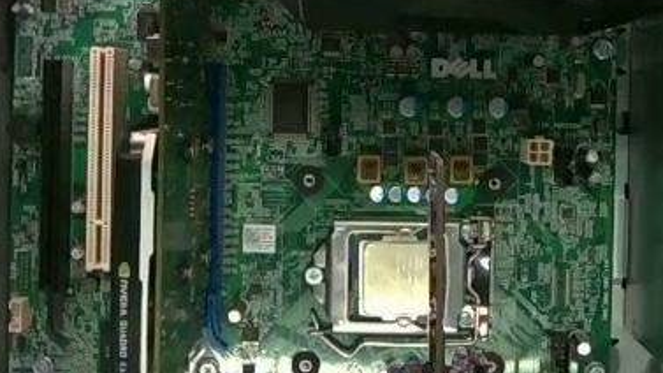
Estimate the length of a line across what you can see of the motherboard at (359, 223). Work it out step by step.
True size ≈ 24.3 cm
Edges: (11, 215), (612, 229)
Size in the image = √((612 - 11)² + (229 - 215)²) = 601 px
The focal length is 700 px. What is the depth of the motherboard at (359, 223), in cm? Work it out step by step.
Distance from the camera = focal length × true size / size in the image = 700 × 24.3 / 601 = 28.3 cm
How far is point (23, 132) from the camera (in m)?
0.27
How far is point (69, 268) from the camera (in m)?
0.27
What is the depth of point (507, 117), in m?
0.28
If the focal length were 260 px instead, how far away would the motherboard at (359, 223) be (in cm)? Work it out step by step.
Distance from the camera = focal length × true size / size in the image = 260 × 24.3 / 601 = 10.5 cm
